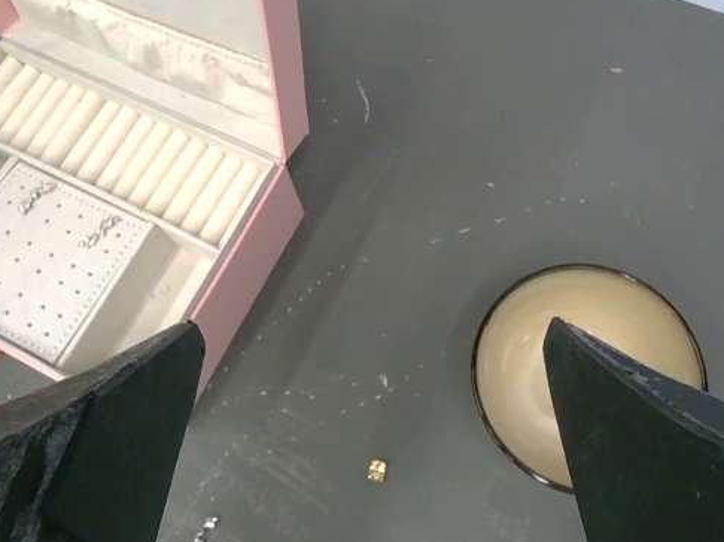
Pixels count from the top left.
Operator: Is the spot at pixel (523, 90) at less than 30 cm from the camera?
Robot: No.
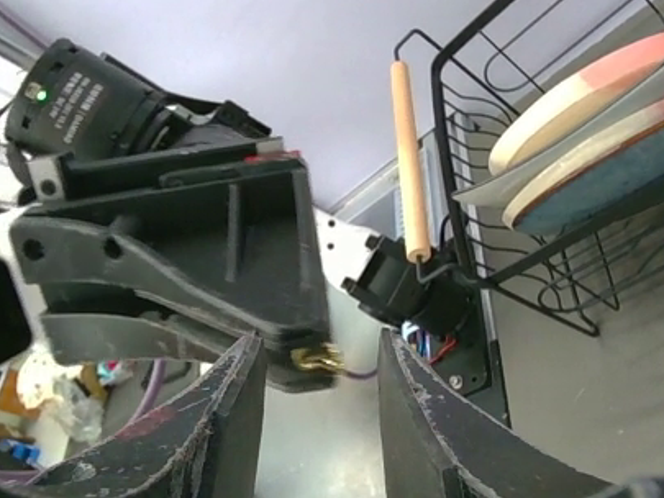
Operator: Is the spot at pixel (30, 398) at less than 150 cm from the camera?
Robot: No.
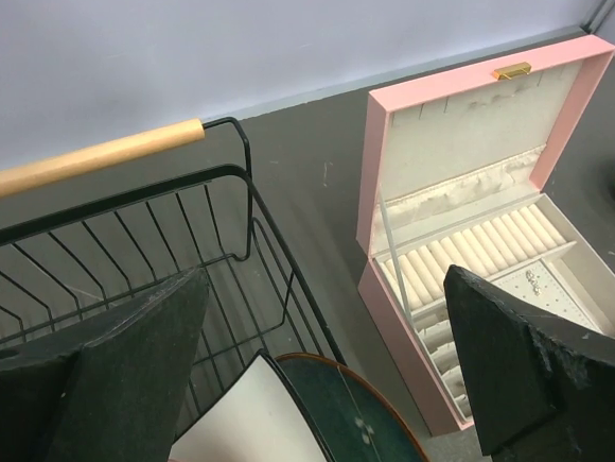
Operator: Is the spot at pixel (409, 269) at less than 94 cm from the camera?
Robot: Yes.
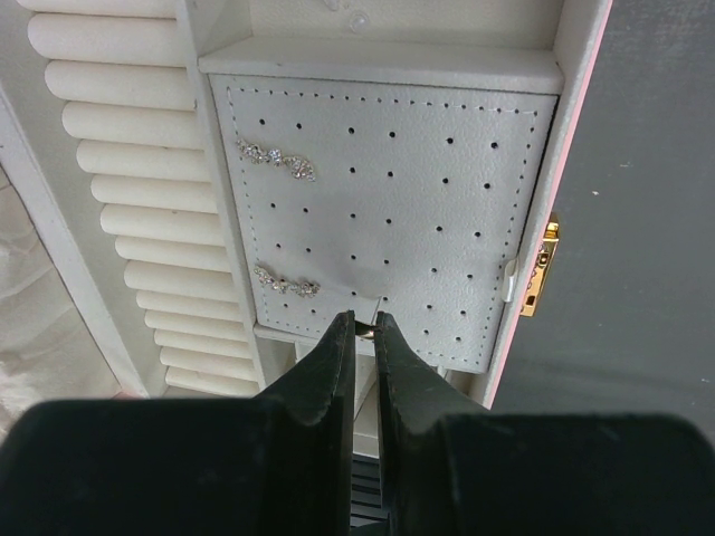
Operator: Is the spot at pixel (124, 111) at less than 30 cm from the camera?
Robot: Yes.
